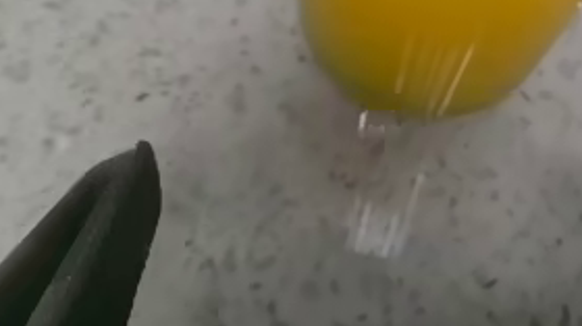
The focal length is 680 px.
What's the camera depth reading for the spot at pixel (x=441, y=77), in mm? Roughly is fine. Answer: Around 158 mm
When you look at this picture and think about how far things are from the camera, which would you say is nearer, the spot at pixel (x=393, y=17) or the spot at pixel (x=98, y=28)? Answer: The spot at pixel (x=393, y=17)
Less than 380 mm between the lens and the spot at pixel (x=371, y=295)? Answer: Yes
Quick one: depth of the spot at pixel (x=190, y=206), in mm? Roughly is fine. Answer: Around 171 mm
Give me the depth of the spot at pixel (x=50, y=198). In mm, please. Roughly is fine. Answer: Around 173 mm
